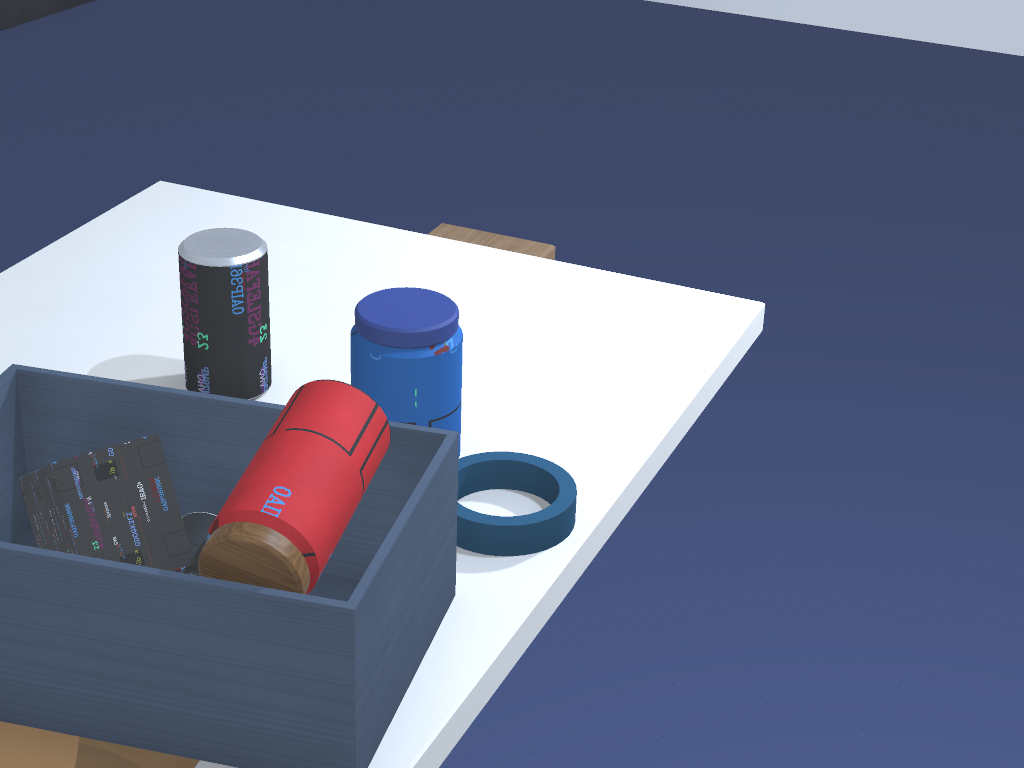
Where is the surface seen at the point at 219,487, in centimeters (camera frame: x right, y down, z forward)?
(-18.8, 6.7, 118.7)

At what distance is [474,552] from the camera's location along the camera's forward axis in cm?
123.2

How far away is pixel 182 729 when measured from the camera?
102.5 cm

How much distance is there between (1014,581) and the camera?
2.760m

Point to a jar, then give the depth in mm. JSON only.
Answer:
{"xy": [410, 356], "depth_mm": 1260}

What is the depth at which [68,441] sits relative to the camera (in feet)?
3.940

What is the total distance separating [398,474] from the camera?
1.148 m

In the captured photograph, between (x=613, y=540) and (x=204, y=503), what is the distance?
1.676 m

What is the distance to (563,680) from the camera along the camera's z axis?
2506 millimetres

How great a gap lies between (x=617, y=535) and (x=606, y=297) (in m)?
1.279

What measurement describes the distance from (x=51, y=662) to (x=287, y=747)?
14.1cm

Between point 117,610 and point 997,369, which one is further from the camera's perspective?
point 997,369

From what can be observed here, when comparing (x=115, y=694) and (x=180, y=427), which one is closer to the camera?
(x=115, y=694)

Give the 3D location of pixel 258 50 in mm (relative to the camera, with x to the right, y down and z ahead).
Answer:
(-682, -898, 4958)

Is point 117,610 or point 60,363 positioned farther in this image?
point 60,363

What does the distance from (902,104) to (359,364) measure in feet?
12.105

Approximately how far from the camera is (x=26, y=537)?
48.19 inches

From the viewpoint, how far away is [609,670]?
252.9 centimetres
